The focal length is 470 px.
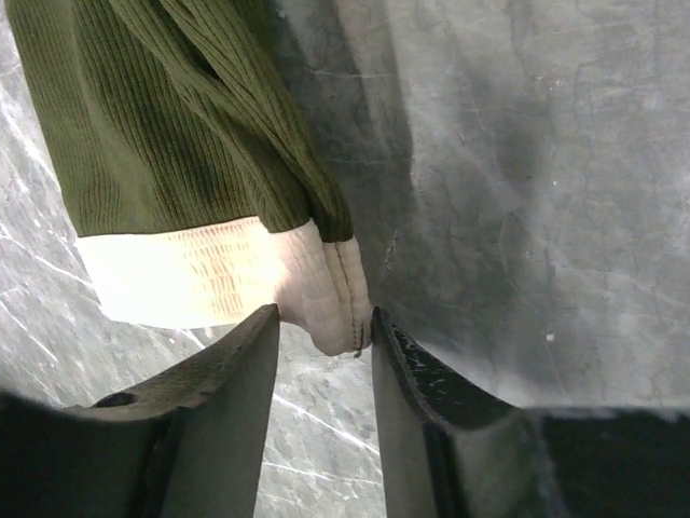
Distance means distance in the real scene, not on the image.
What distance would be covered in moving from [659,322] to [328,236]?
86 millimetres

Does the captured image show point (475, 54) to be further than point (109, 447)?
Yes

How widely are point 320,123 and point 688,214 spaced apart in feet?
0.31

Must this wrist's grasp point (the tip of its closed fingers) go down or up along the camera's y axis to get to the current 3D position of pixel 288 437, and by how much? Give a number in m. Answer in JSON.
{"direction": "down", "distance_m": 0.061}

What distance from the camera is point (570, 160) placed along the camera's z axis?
10.8 cm

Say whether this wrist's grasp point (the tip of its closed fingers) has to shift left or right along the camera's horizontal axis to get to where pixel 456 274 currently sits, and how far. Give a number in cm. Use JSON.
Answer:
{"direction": "right", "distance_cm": 3.8}

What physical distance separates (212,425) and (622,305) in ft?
0.33

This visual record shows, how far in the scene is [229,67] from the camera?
0.12 m

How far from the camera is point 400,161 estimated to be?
0.13m

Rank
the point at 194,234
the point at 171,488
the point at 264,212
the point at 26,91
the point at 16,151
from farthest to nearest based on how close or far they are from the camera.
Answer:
the point at 16,151 > the point at 26,91 > the point at 194,234 > the point at 264,212 > the point at 171,488

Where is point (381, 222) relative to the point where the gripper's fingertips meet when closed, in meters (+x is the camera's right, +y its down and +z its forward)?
(0.017, -0.029, -0.010)

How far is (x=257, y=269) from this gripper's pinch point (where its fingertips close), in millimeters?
27

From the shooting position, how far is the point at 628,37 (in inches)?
3.69

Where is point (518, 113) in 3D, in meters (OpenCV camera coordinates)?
(0.041, -0.034, 0.109)

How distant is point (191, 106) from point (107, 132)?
0.115 feet

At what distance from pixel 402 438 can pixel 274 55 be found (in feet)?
0.35

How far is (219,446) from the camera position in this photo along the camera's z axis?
0.263 feet

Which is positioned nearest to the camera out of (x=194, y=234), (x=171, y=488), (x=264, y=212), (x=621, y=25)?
(x=171, y=488)

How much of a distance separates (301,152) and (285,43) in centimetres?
3.5

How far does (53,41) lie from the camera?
0.501ft

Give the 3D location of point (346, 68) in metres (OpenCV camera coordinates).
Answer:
(0.000, -0.051, 0.125)

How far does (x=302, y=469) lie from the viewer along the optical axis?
211mm

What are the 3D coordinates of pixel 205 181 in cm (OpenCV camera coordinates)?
(-4.3, -2.4, 14.5)

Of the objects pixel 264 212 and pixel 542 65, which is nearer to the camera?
pixel 542 65

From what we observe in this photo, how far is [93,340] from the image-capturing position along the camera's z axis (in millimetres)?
257

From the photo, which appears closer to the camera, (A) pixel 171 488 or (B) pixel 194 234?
(A) pixel 171 488

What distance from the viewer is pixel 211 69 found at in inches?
4.76
